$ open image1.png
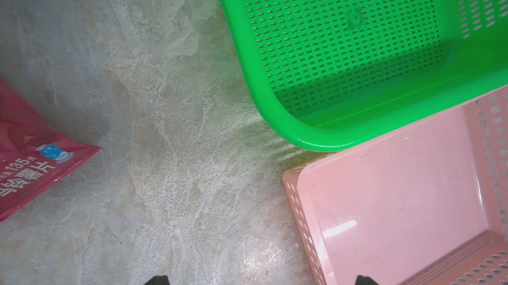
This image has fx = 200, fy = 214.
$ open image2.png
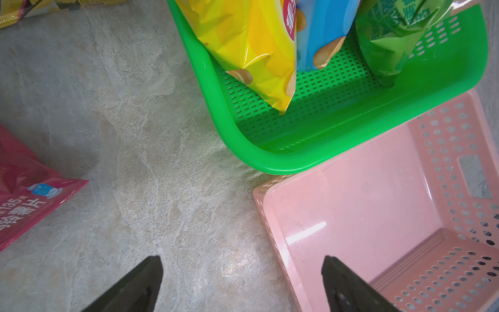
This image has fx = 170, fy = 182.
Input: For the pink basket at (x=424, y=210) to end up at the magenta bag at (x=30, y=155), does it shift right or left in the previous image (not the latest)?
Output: Left.
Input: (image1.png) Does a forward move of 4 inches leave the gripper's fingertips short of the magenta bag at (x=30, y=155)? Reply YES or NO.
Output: NO.
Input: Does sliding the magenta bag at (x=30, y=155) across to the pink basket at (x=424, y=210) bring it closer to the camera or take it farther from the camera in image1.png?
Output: Farther.
